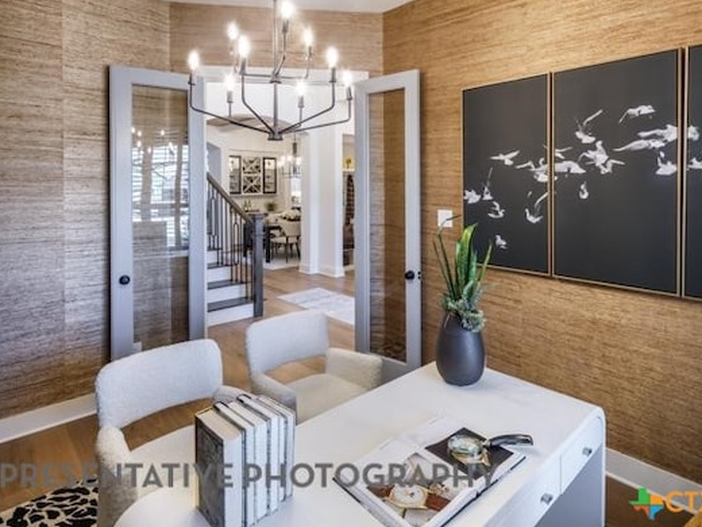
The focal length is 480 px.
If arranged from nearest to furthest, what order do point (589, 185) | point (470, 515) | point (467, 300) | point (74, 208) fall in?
point (470, 515)
point (467, 300)
point (589, 185)
point (74, 208)

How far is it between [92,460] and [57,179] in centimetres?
167

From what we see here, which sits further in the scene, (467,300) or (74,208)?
(74,208)

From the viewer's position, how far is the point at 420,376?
193 centimetres

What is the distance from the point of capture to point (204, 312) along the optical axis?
3.49 metres

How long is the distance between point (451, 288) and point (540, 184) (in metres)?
1.20

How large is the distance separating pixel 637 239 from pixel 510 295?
802 mm

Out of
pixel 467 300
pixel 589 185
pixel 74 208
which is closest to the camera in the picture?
pixel 467 300

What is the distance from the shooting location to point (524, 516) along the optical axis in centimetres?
122

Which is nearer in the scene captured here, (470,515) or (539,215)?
(470,515)

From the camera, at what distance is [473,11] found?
115 inches

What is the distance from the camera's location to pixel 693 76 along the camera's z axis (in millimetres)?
2048

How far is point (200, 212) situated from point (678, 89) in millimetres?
2872

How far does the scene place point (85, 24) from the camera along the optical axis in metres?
3.01

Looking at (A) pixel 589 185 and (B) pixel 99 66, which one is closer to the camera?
(A) pixel 589 185

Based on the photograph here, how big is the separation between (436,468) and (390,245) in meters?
2.44

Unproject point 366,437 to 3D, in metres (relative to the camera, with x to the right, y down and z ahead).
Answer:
(0.05, 0.52, 1.46)

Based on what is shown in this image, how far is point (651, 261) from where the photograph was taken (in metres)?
2.24

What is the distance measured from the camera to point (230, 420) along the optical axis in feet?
3.59

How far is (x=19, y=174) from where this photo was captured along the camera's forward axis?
2.86 meters

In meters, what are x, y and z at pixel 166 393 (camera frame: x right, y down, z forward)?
(-0.74, 0.52, 1.96)

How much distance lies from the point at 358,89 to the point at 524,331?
2.05m

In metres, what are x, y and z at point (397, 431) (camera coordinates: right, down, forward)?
(0.14, 0.52, 1.49)
